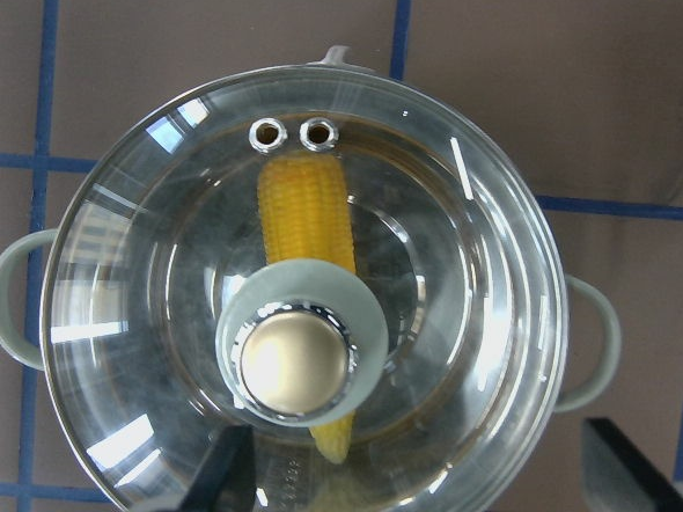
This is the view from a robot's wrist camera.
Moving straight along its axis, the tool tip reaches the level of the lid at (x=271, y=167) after 13.4 centimeters.
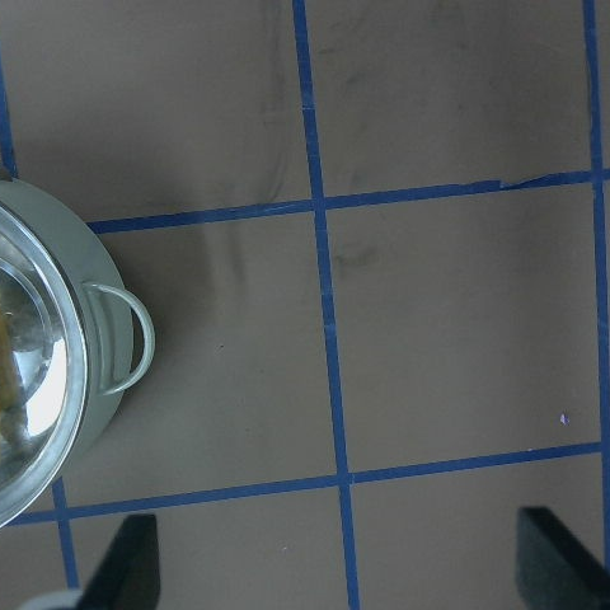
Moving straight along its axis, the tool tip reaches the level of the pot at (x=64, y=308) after 19.6 centimeters.
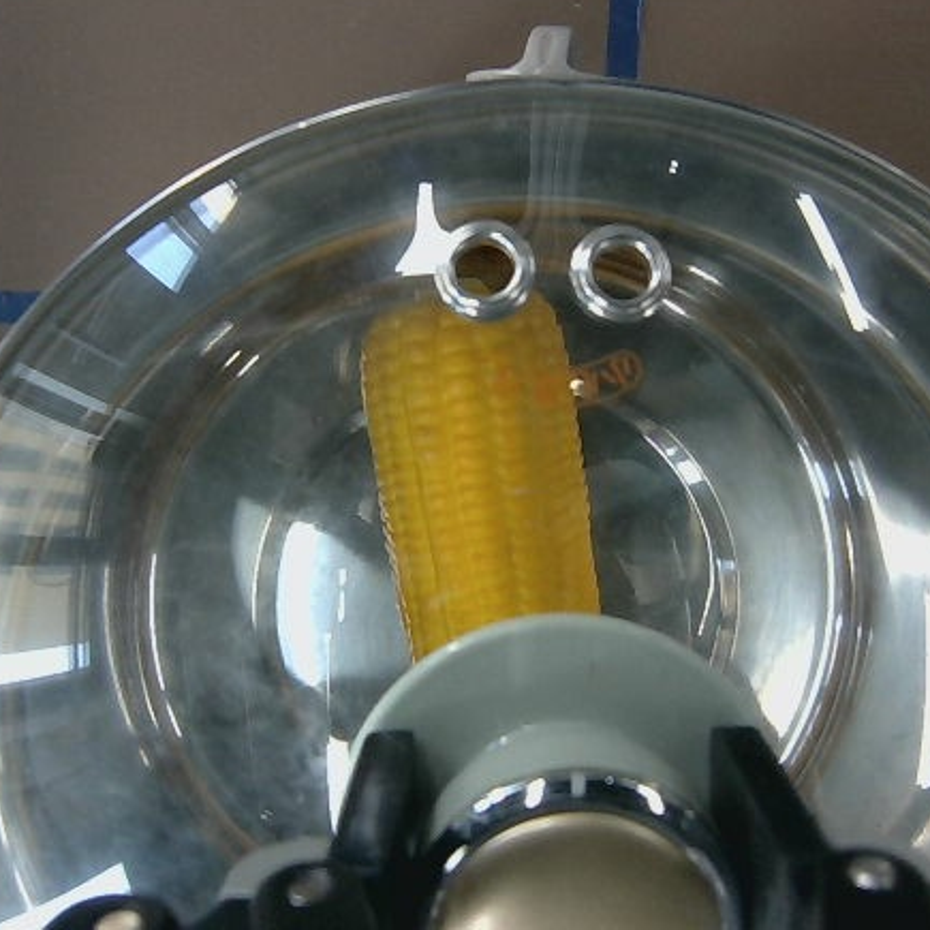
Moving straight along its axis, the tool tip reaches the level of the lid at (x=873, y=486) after 7.6 centimeters.
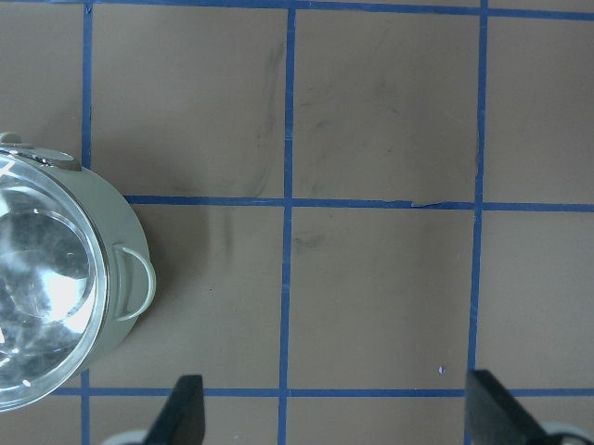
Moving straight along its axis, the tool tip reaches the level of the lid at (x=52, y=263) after 30.6 centimeters.
